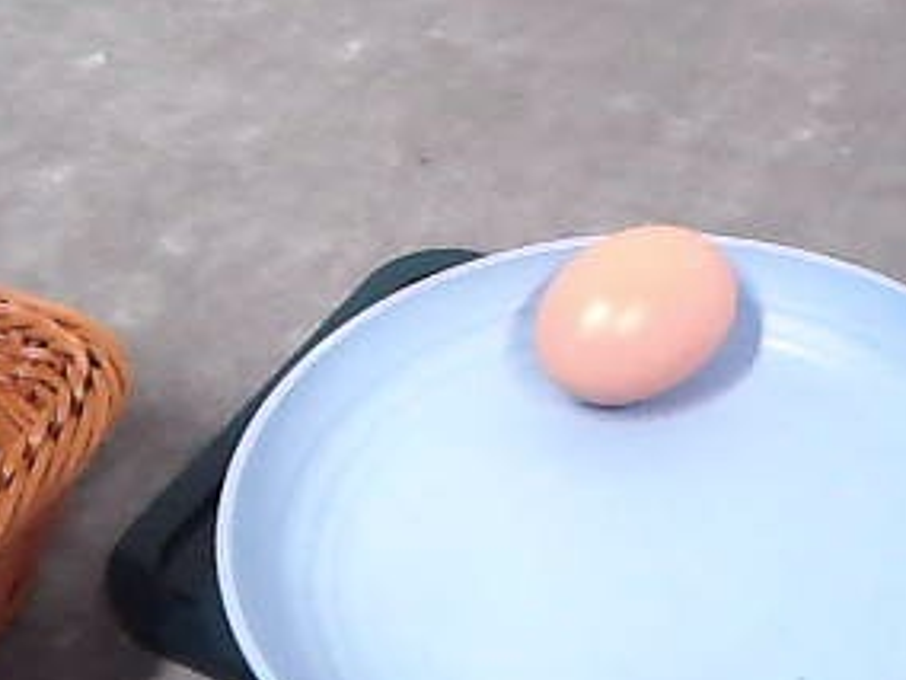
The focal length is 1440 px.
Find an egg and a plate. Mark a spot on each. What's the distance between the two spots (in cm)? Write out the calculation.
Egg: pixel (639, 311), depth: about 36.1 cm
Plate: pixel (786, 592), depth: about 33.4 cm
Offset across the image: about 7.4 cm
Depth offset = 36.1 - 33.4 = 2.7 cm
Distance = sqrt(offset across the image^2 + depth offset^2) = sqrt(7.4^2 + 2.7^2) = 7.9 cm
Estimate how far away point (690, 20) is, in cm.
55.4
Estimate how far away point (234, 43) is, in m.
0.567
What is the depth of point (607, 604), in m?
0.335
